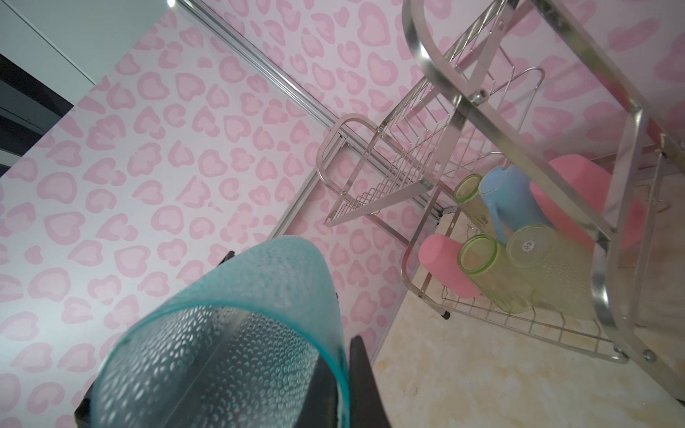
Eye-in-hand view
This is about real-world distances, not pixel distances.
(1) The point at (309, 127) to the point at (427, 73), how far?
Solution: 59.1 cm
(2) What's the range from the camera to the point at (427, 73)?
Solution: 17.8 cm
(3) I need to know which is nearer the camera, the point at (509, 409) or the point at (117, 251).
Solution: the point at (509, 409)
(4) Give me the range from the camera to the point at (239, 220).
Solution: 64.7 cm
